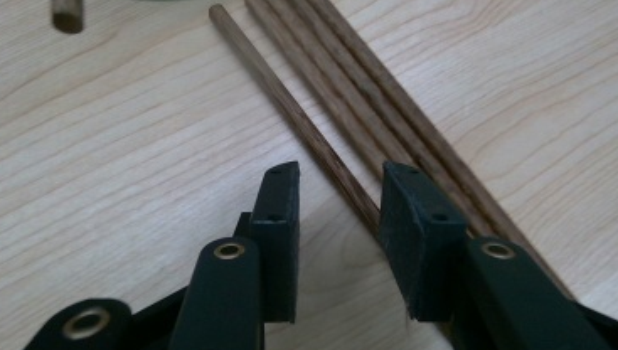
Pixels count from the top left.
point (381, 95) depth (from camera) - 17.4 centimetres
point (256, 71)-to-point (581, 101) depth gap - 2.6 centimetres
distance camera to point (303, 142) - 16.3 centimetres
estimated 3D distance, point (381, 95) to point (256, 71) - 6.1 centimetres
